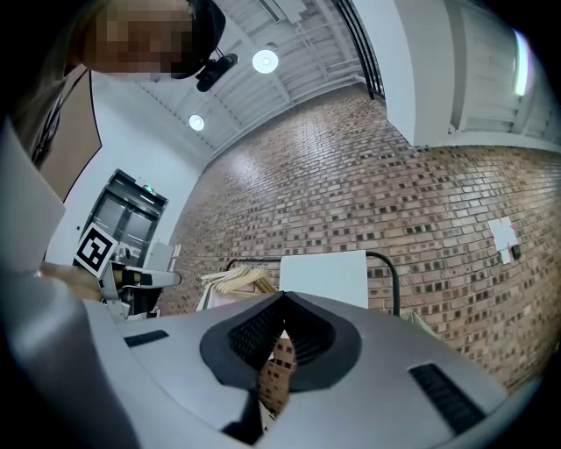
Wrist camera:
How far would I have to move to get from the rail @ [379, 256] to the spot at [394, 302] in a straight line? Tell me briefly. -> Somewhere around 189 mm.
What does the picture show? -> A fisheye view past a grey gripper of a room with a brick wall, a white ceiling with round lights, a black-and-white square marker and a person with a blurred face at the top left.
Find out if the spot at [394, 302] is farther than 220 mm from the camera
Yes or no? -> yes
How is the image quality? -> It is well lit but a bit soft, with strong fisheye distortion and dark corners.
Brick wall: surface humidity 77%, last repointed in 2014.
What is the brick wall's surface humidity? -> 77%
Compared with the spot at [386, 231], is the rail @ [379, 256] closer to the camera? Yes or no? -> yes
